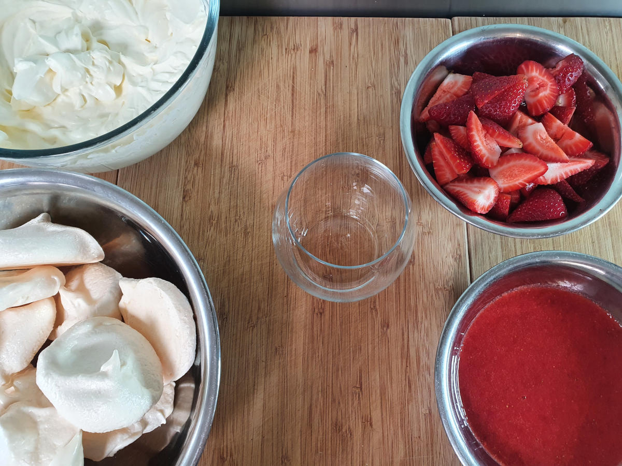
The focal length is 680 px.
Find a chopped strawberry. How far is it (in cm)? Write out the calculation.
Location: (540, 207)
Edge pixels: (507, 217), (563, 201)
Size in pixels = √((563 − 507)² + (217 − 201)²) = 58 px
Physical size ≈ 3.5 cm
Distance from the camera = focal length × physical size / size in pixels = 680 × 3.5 / 58 = 41.0 cm
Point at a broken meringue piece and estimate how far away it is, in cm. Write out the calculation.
Location: (100, 375)
Edge pixels: (37, 365), (162, 384)
Size in pixels = √((162 − 37)² + (384 − 365)²) = 126 px
Physical size ≈ 6.6 cm
Distance from the camera = focal length × physical size / size in pixels = 680 × 6.6 / 126 = 35.6 cm
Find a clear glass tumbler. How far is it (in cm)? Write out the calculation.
Location: (343, 228)
Edge pixels: (329, 300), (358, 153)
Size in pixels = √((358 − 329)² + (300 − 153)²) = 150 px
Physical size ≈ 9.5 cm
Distance from the camera = focal length × physical size / size in pixels = 680 × 9.5 / 150 = 43.1 cm
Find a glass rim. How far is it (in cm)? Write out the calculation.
Location: (382, 167)
Edge pixels: (285, 214), (409, 207)
Size in pixels = √((409 − 285)² + (214 − 207)²) = 124 px
Physical size ≈ 7.5 cm
Distance from the camera = focal length × physical size / size in pixels = 680 × 7.5 / 124 = 41.1 cm
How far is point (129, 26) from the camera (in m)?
0.434
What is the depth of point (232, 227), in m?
0.445
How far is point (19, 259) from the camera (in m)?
0.371
